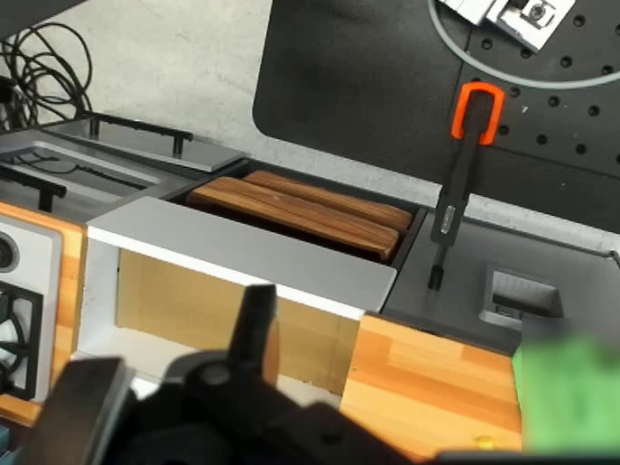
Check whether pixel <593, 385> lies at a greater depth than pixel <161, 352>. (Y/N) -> N
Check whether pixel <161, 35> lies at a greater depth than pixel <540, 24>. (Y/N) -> Y
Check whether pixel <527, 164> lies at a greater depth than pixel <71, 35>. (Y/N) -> N
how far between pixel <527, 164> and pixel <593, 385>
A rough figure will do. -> 0.25 m
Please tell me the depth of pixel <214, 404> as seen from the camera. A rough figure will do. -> 0.11 m
